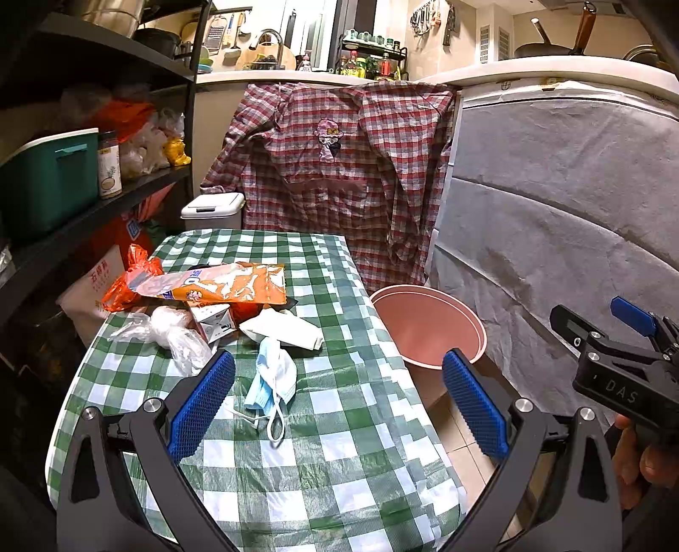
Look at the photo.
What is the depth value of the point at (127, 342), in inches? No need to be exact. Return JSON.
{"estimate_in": 11}

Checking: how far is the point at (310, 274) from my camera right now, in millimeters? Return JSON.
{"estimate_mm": 507}

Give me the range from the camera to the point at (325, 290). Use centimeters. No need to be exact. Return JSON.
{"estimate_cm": 46}

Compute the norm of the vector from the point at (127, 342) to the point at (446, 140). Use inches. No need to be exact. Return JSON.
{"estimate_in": 33}

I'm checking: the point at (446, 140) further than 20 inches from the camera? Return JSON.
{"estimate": true}

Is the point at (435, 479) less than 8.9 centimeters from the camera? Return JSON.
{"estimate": false}

